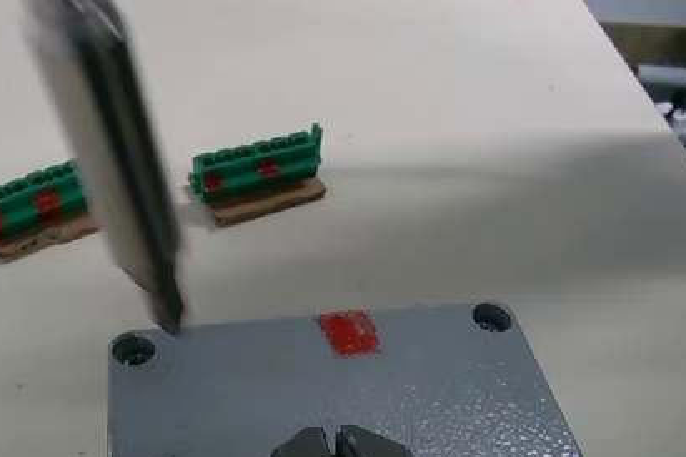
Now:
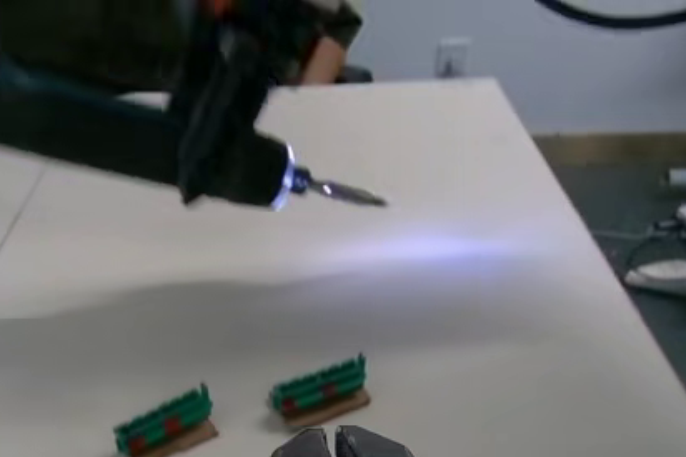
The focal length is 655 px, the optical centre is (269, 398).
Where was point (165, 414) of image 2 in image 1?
[37, 184]
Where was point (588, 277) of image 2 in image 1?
[603, 78]
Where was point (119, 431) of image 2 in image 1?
out of view
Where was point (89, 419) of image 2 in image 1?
out of view
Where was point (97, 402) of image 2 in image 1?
out of view
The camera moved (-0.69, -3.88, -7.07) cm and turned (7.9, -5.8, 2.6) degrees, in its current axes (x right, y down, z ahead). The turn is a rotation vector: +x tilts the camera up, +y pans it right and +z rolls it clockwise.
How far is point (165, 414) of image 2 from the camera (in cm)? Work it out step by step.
Same point in image 1: (37, 184)
Lens distortion: small
Without the rotation = (37, 184) rotated by (-7.9, 5.8, -2.6) degrees = (109, 294)
Disparity in y = 294 − 414 = -120 px
Pixels from centre = 294 − 398 = -104 px
Depth = (focal length × move down − pixels from centre × move ahead) / disparity = (655 × (-3.88) − (-104) × (-7.07)) / (-120) = (-2541.4 − 735.28) / (-120) = -3276.68 / (-120) = 27.3 cm
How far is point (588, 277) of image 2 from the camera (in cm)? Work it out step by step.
Same point in image 1: (603, 78)
Lens distortion: small
Without the rotation = (603, 78) rotated by (-7.9, 5.8, -2.6) degrees = (655, 153)
Disparity in y = 153 − 277 = -124 px
Pixels from centre = 153 − 398 = -245 px
Depth = (focal length × move down − pixels from centre × move ahead) / disparity = (655 × (-3.88) − (-245) × (-7.07)) / (-124) = (-2541.4 − 1732.15) / (-124) = -4273.55 / (-124) = 34.5 cm
